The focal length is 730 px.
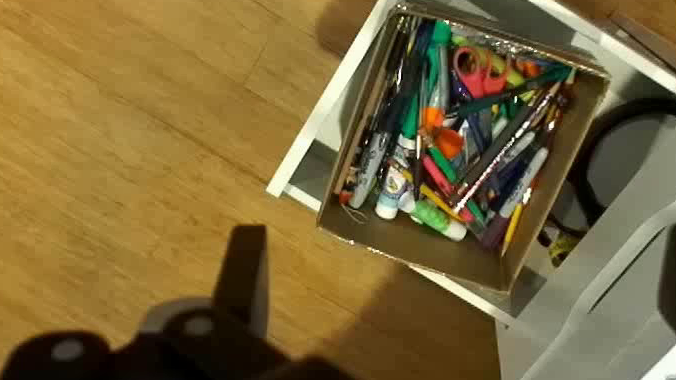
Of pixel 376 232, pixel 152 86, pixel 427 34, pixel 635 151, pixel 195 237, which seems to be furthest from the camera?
pixel 195 237

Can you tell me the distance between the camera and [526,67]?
0.700 metres

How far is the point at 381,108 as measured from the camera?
734mm

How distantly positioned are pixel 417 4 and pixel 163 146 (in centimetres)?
78.1

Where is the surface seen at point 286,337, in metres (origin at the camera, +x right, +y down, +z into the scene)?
(-0.104, 0.297, 1.483)

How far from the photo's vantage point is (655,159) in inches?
29.05

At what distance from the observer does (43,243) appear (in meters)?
1.473

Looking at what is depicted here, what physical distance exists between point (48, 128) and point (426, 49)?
3.021ft

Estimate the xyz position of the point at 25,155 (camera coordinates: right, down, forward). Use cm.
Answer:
(-60.1, -6.7, 140.3)

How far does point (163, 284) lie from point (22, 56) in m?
0.510

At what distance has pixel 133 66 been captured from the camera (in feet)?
4.293

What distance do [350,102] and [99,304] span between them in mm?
937

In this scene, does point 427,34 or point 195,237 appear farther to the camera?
point 195,237

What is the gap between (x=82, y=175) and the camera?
1404mm

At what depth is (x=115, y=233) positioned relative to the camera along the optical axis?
1.442 m

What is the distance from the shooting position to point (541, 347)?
75.9 centimetres

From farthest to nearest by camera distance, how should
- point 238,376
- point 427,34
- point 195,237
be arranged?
point 195,237 > point 427,34 > point 238,376

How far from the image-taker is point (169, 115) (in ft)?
4.377

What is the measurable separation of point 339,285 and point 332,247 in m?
0.083

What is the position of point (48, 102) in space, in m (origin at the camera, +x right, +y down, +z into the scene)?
(-0.539, -0.163, 1.356)

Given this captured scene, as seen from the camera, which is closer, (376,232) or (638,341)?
(638,341)

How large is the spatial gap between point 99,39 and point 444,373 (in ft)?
2.995

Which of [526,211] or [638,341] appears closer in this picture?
[638,341]
